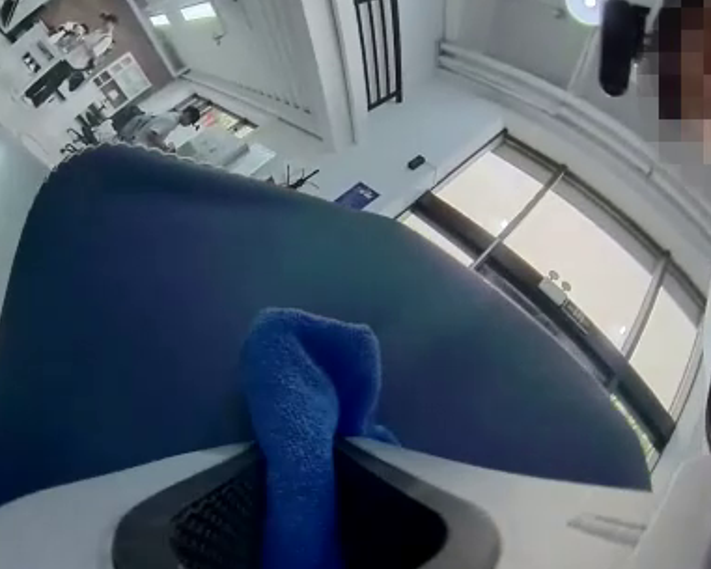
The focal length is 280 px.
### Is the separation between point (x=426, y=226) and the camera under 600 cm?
Yes

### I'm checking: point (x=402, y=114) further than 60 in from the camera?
Yes

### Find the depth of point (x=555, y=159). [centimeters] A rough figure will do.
About 330 cm

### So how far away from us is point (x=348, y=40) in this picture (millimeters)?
About 2158 mm

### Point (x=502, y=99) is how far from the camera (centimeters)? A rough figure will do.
About 345 cm

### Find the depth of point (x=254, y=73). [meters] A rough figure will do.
About 3.56 m

